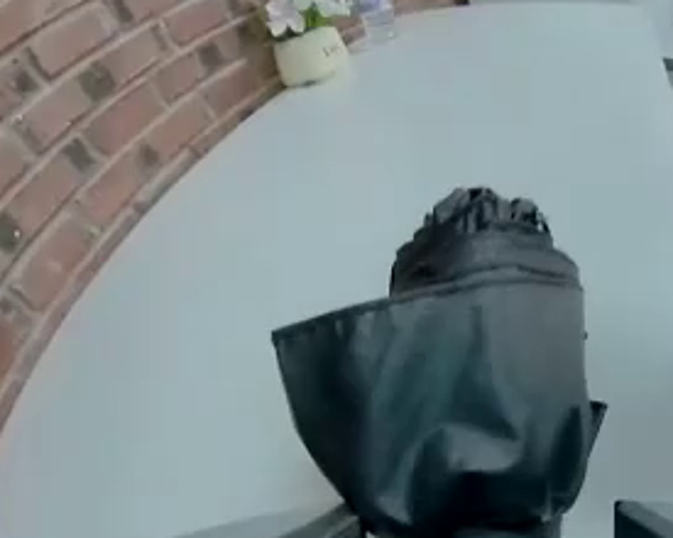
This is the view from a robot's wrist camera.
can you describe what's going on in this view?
a dark, shiny bundle of folded material with a gathered, crinkled end sits in front of the camera over a pale, smooth surface. behind it there's a small light-coloured pot with white flowers, next to a small clear object. a reddish brick wall curves along the left side, and dark gripper parts show at the bottom edge.
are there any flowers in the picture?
yes, white ones
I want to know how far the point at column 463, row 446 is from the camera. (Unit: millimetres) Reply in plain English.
Maybe 63 millimeters.
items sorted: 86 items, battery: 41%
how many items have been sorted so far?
86 items
